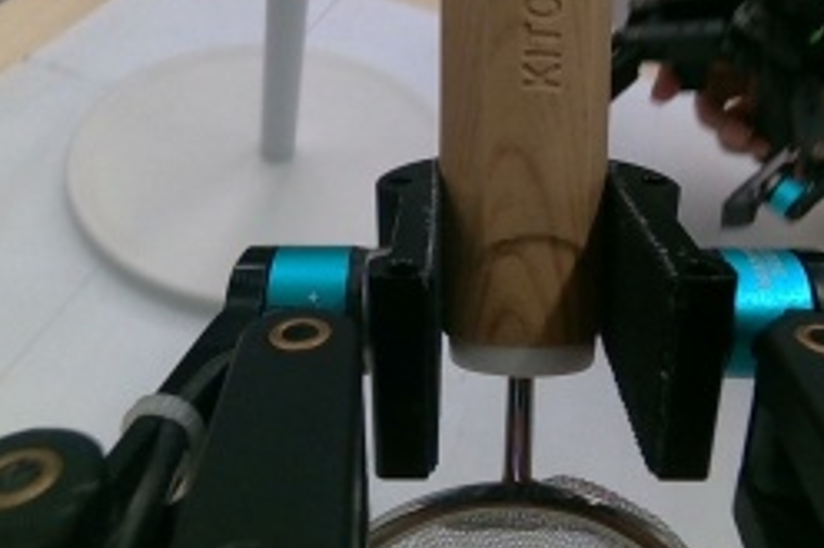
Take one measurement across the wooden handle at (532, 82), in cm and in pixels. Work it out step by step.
Physical size ≈ 2.2 cm
Edge pixels: (443, 80), (606, 84)
Size in the image = √((606 - 443)² + (84 - 80)²) = 163 px
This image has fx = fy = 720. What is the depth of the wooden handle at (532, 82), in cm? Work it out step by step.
Depth = focal length · physical size / size in the image = 720 · 2.2 / 163 = 9.7 cm
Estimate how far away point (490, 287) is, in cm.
9.8
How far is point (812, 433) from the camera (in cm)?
6.2
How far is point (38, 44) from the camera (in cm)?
45.4
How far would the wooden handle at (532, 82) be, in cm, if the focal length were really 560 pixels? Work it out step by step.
Depth = focal length · physical size / size in the image = 560 · 2.2 / 163 = 7.6 cm
